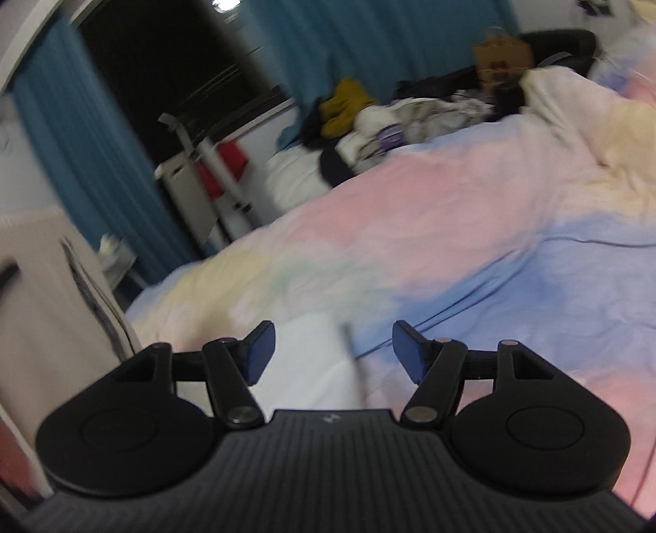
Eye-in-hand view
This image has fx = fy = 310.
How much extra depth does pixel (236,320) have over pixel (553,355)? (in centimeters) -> 24.5
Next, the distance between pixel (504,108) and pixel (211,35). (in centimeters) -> 161.5
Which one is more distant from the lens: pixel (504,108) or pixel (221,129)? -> pixel (221,129)
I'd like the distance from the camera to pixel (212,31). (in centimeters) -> 132.8
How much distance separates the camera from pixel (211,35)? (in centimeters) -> 134.2
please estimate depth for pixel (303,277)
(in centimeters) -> 44.9
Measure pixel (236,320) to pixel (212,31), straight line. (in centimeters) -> 176.1
